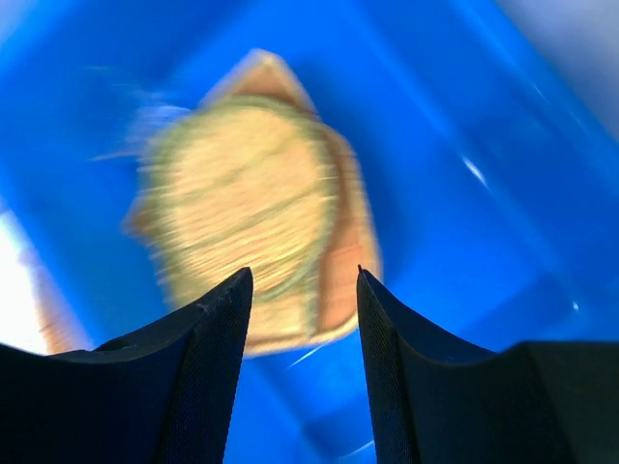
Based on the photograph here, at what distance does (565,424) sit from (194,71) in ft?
1.477

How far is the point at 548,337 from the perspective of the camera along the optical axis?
0.357 meters

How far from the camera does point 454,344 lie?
7.7 cm

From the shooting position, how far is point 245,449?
329mm

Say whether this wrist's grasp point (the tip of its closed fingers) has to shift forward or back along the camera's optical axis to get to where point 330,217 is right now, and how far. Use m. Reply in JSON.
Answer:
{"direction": "forward", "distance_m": 0.149}

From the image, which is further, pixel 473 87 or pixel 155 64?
pixel 155 64

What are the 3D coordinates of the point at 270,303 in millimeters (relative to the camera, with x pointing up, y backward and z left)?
(-65, -333, 42)

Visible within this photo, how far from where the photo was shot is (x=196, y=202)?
0.348 metres

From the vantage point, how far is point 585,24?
340 millimetres

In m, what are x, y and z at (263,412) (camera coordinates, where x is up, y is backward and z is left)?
(-0.184, -0.380, 0.055)

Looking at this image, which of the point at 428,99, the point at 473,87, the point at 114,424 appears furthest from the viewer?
the point at 428,99

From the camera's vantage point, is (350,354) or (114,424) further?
(350,354)

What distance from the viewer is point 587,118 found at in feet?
0.738

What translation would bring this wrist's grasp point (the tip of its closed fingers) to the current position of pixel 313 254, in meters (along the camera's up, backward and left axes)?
(-0.001, -0.154, -0.002)

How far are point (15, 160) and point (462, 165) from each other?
40.2cm

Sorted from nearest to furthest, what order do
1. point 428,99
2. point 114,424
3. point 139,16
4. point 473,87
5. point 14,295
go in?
point 114,424, point 473,87, point 139,16, point 428,99, point 14,295

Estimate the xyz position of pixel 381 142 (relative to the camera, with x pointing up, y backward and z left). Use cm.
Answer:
(8.8, -38.6, -6.4)

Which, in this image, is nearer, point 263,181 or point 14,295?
point 263,181

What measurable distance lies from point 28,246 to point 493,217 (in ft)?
1.336

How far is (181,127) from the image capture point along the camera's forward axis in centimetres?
34.9

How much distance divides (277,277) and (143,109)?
240 millimetres

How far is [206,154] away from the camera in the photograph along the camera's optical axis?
0.344m

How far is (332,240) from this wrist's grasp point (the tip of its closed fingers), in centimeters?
17.1

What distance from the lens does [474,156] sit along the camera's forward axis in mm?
365

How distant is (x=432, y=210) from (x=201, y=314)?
0.317 m

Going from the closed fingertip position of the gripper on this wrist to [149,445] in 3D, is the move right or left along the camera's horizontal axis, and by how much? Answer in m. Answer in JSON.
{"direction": "left", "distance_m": 0.024}

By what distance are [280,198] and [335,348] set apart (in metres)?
0.177
